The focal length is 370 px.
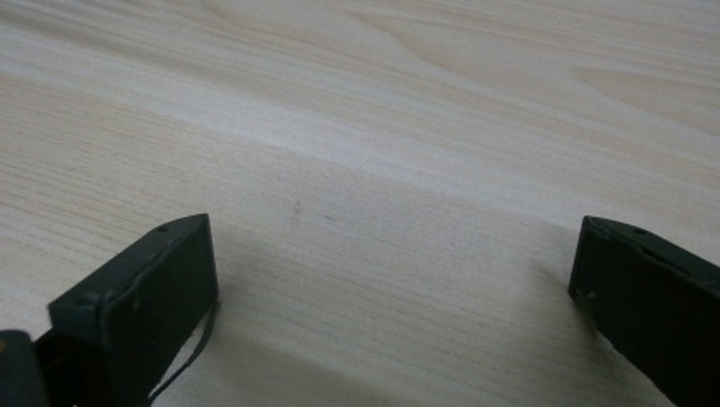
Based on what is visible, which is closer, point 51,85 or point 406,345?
point 406,345

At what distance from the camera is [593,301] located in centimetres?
8.1

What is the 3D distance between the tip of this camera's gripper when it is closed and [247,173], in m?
0.05

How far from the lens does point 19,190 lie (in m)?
0.11

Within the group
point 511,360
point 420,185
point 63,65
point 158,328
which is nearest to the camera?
point 158,328

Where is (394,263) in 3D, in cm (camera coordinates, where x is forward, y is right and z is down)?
(10.2, 1.0, 1.6)

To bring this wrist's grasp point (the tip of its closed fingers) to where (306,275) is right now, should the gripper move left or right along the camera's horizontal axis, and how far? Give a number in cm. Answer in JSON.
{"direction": "left", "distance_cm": 2.3}

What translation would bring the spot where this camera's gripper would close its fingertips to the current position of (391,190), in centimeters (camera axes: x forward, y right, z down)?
(0.0, 0.1, -1.2)

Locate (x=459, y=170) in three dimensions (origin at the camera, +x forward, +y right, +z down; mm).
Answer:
(116, 32, -11)

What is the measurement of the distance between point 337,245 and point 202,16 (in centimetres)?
11.4

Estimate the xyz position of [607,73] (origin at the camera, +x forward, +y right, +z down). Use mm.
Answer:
(134, 91, -48)

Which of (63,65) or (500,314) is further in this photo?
(63,65)

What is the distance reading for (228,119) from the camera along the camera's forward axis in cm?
12.5

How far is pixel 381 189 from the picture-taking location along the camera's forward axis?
0.369 ft

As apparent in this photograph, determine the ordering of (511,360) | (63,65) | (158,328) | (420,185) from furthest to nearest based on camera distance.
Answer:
1. (63,65)
2. (420,185)
3. (511,360)
4. (158,328)

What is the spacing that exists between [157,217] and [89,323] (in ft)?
0.20

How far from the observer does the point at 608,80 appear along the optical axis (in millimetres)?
133

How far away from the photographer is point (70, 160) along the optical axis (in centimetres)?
11.7

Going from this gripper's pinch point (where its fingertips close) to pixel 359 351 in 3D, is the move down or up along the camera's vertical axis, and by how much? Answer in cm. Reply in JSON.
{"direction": "down", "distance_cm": 2.9}

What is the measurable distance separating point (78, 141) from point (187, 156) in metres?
0.04

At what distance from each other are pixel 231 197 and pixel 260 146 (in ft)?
0.07

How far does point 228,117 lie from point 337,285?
0.07 metres

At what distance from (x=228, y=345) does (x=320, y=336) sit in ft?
0.08

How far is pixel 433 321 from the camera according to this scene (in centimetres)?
9.5

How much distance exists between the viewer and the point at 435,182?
0.373ft

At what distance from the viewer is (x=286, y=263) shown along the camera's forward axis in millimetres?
102
